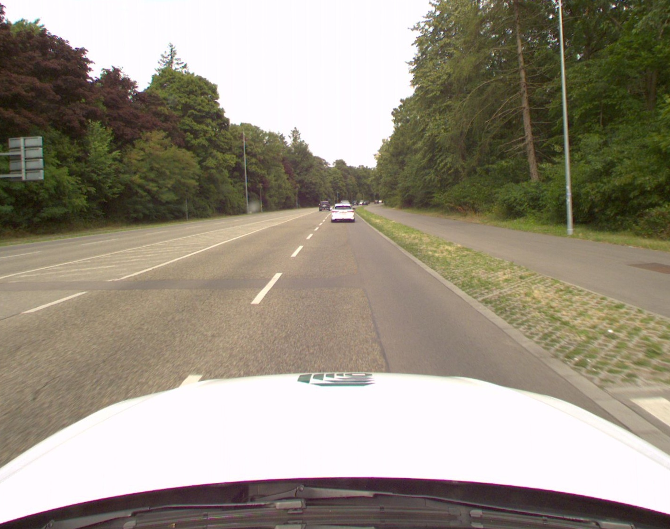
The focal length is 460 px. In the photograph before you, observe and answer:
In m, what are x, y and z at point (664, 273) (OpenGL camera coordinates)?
(5.97, -0.13, -8.49)

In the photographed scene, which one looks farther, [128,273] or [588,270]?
[128,273]

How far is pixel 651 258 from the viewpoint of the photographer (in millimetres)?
10197

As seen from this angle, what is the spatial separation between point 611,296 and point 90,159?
34370 mm

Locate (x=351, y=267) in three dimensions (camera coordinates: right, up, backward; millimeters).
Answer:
(380, -25, -10881)

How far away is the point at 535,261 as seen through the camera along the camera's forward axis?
1060cm

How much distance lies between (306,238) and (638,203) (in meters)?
11.8

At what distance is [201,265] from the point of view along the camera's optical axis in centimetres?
1162

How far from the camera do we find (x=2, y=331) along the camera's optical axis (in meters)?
5.75

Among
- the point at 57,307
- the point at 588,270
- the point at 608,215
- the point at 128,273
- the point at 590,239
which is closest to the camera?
the point at 57,307

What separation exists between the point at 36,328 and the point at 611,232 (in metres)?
15.8

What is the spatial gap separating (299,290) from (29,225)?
26.8 meters

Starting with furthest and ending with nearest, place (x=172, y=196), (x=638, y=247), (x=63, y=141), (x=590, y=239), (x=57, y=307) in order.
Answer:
1. (x=172, y=196)
2. (x=63, y=141)
3. (x=590, y=239)
4. (x=638, y=247)
5. (x=57, y=307)

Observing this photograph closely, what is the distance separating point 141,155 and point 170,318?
3506 centimetres

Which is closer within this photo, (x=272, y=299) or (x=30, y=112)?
(x=272, y=299)

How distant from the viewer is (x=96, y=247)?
1730 cm

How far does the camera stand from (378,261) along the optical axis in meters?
11.9

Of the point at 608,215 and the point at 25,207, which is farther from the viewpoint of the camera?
the point at 25,207

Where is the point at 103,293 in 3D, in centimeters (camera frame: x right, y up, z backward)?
(-409, -48, -814)

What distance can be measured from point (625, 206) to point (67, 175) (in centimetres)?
3278

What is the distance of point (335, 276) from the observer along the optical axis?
31.0 ft

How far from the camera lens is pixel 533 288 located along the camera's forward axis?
7.69 m

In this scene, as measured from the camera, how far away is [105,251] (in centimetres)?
1600
